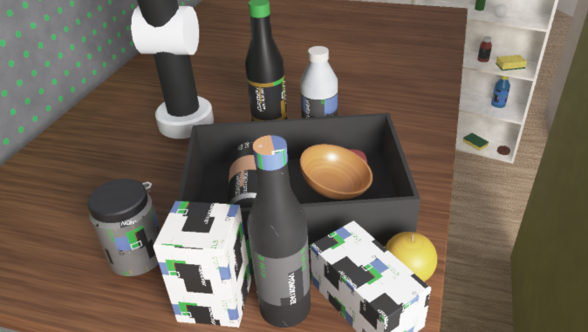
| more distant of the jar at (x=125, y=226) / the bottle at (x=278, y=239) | the jar |
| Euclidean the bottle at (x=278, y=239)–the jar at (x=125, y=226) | 8 inches |
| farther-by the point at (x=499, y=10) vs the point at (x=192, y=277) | 53 inches |
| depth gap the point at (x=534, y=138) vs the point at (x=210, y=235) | 71 inches |
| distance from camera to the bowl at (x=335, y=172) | 29 inches |
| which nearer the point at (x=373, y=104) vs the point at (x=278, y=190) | the point at (x=278, y=190) |
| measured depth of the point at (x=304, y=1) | 54 inches |
